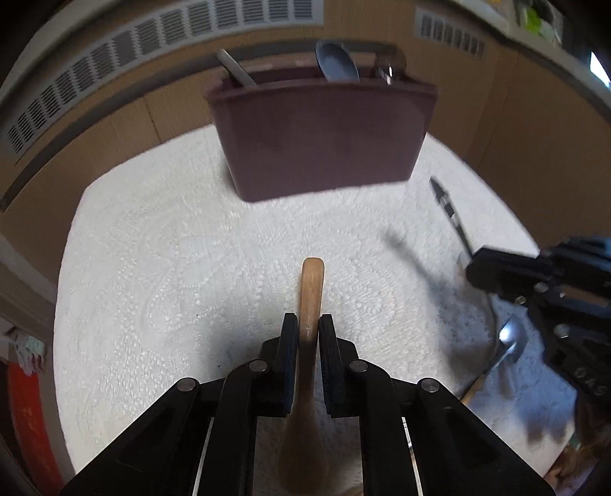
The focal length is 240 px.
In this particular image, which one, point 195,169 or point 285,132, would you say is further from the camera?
point 195,169

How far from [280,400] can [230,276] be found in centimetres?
11.4

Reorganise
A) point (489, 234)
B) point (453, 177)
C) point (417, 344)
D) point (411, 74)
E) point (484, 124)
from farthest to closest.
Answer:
1. point (484, 124)
2. point (453, 177)
3. point (489, 234)
4. point (411, 74)
5. point (417, 344)

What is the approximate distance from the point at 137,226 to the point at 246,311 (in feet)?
0.52

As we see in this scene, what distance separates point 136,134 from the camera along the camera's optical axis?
263 millimetres

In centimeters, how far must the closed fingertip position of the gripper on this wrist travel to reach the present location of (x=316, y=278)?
3.1

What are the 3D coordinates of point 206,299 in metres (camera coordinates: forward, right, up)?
(0.156, -0.072, -0.030)

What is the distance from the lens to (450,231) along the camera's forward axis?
187mm

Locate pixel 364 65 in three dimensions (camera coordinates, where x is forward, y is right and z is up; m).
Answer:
(0.170, 0.057, 0.192)

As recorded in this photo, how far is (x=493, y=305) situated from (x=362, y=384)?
0.508 ft

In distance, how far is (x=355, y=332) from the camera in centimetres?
14.3

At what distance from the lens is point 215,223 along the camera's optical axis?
0.636 ft

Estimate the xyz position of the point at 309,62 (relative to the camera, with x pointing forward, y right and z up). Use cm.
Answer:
(16.6, 0.3, 18.5)

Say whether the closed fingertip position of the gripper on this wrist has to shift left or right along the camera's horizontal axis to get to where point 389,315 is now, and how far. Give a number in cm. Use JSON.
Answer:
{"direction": "right", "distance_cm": 5.6}

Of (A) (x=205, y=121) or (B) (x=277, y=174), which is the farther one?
(A) (x=205, y=121)

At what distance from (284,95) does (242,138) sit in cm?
4.4

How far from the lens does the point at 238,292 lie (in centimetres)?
15.9

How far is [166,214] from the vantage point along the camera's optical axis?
0.665ft

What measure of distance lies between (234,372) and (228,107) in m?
0.15

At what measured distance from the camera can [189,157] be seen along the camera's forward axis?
0.26 metres

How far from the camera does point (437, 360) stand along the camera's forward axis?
0.423 feet

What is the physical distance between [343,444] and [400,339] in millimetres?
77

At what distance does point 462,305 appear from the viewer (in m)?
0.15

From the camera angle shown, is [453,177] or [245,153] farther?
[453,177]

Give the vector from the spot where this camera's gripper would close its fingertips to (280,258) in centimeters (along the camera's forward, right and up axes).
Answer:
(4.3, -1.9, 3.5)

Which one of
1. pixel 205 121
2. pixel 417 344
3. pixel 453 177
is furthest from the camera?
pixel 205 121

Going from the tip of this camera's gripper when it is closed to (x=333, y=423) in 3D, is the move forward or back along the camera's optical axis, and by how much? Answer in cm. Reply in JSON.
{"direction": "back", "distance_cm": 1.8}
